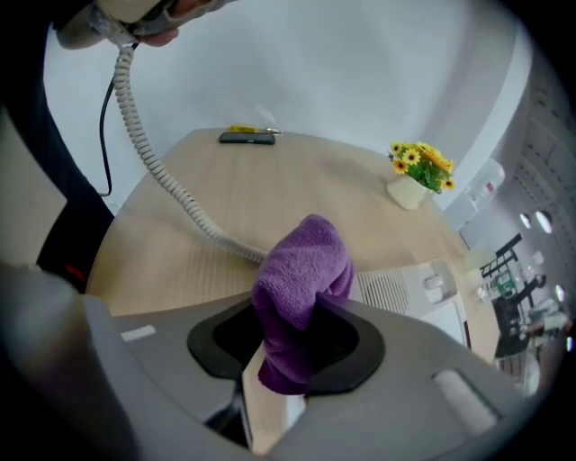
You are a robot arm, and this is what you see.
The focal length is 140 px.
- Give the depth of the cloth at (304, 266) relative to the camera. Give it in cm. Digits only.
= 8
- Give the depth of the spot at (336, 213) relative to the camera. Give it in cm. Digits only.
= 23
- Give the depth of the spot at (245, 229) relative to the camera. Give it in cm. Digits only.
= 18
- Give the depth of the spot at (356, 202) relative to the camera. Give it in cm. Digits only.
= 27
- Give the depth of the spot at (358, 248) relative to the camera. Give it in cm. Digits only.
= 19
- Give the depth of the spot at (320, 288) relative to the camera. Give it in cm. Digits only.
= 8
